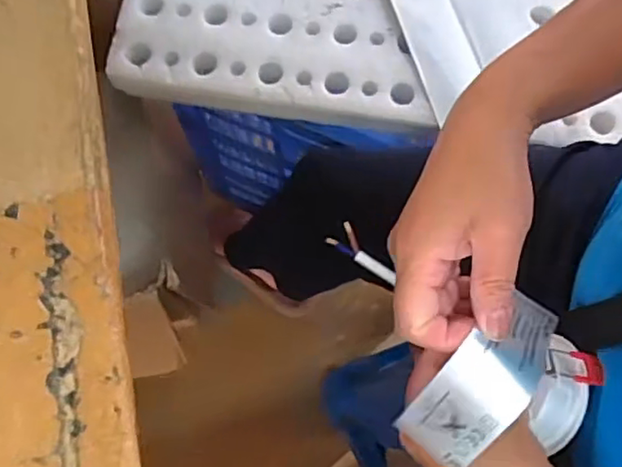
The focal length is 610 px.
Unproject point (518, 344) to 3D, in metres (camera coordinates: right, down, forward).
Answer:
(0.102, 0.054, 0.296)

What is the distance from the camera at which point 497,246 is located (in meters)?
0.28

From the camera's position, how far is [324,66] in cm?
65.6

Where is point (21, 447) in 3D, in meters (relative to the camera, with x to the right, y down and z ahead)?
(-0.104, 0.077, 0.222)

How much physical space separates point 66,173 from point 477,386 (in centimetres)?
20.8

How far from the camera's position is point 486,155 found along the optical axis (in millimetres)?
281

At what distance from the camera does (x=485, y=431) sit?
0.954 feet

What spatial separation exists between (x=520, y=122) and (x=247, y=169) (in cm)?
65.0

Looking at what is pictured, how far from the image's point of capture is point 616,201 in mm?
406

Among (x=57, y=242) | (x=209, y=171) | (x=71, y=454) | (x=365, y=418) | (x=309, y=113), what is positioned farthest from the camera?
(x=209, y=171)

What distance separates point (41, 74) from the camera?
0.889 feet

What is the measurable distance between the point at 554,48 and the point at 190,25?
468 mm

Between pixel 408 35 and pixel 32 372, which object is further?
pixel 408 35

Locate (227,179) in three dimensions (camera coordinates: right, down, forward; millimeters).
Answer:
(-130, -84, 977)

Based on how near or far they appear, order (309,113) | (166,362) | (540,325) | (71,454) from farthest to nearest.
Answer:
(166,362), (309,113), (540,325), (71,454)

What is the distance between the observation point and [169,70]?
646mm

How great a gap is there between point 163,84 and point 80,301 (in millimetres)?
445

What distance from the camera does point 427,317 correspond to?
11.21 inches

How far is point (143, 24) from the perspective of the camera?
2.178ft

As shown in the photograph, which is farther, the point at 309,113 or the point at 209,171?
the point at 209,171

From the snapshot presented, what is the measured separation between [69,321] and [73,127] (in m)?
0.08

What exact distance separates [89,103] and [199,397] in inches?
28.71

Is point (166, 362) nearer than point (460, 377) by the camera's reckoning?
No
